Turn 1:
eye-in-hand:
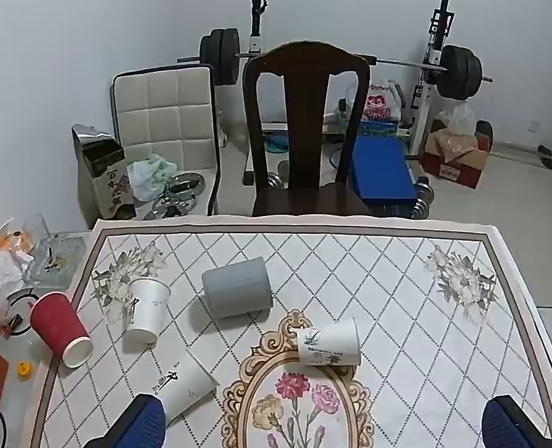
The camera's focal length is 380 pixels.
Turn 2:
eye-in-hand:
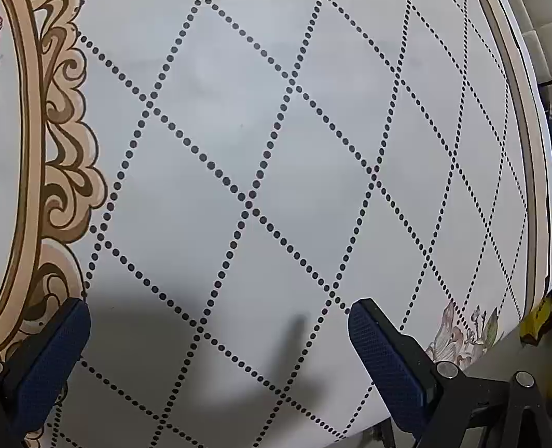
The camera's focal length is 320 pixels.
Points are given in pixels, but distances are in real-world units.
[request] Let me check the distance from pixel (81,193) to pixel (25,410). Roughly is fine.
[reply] 10cm
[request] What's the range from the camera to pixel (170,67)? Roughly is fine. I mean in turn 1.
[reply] 134cm
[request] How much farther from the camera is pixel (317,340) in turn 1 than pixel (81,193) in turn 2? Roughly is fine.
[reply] 40cm
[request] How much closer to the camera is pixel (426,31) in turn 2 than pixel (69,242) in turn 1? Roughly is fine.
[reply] 59cm
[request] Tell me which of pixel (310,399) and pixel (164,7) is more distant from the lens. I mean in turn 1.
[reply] Pixel (164,7)
